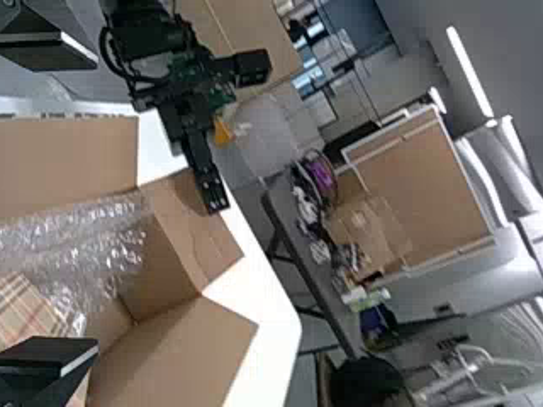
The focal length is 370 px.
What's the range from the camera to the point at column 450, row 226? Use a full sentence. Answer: The picture puts the point at column 450, row 226 at a depth of 3.45 meters.
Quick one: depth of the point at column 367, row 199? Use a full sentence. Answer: From the viewpoint of this photo, the point at column 367, row 199 is 1.88 meters away.
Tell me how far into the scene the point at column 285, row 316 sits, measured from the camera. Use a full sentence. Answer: The camera sees the point at column 285, row 316 at a depth of 0.85 meters.
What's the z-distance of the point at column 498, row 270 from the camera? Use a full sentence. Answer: Measured from the camera, the point at column 498, row 270 is 4.35 meters away.
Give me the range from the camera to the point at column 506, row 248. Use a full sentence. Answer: Along the camera's viewing axis, the point at column 506, row 248 is 4.32 meters out.
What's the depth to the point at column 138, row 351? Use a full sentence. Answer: The distance from the camera to the point at column 138, row 351 is 0.33 meters.
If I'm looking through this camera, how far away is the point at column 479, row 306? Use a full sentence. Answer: Measured from the camera, the point at column 479, row 306 is 4.26 meters away.
